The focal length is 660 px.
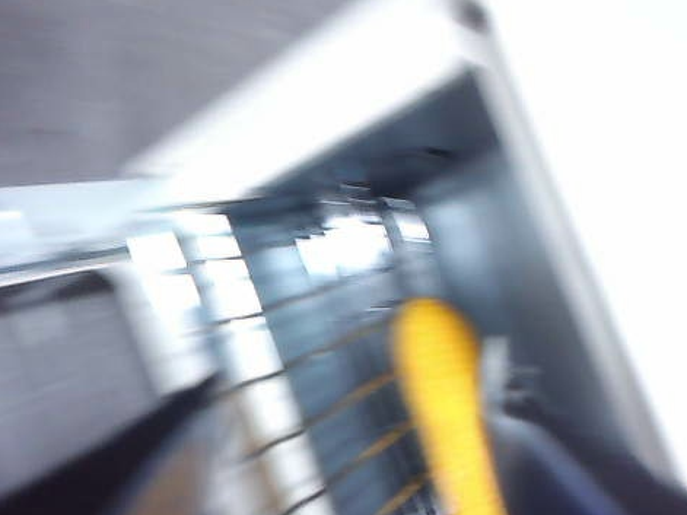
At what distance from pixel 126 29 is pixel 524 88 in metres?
0.23

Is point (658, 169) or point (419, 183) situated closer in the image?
point (658, 169)

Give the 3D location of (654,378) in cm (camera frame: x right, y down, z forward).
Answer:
(9.1, 3.6, 19.2)

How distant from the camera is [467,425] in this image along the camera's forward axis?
10.4cm

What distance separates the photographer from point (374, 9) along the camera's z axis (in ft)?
0.72

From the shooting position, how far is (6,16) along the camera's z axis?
0.29 m

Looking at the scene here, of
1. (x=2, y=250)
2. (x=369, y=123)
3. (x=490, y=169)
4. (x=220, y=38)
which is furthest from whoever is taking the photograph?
(x=220, y=38)

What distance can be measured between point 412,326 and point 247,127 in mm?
121

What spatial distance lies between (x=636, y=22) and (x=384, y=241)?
7.74 inches

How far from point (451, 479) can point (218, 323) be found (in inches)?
7.88

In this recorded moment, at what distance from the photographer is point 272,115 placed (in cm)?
24.8

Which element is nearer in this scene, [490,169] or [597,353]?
[597,353]

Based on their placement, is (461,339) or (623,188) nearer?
(623,188)

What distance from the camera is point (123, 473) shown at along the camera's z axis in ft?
0.23

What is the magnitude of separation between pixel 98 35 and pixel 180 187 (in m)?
0.11

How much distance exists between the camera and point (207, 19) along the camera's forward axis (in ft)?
1.32

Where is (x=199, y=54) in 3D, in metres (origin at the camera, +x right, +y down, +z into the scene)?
(-0.083, -0.118, 0.384)

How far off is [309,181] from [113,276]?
9.6 centimetres

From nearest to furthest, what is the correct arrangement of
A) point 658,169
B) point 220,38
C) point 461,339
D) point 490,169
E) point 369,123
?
point 658,169
point 369,123
point 461,339
point 490,169
point 220,38

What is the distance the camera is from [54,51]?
1.008ft

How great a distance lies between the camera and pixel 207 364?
289mm

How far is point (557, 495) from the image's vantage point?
0.07 m

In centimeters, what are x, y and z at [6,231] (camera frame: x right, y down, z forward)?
(-10.9, -0.9, 21.7)
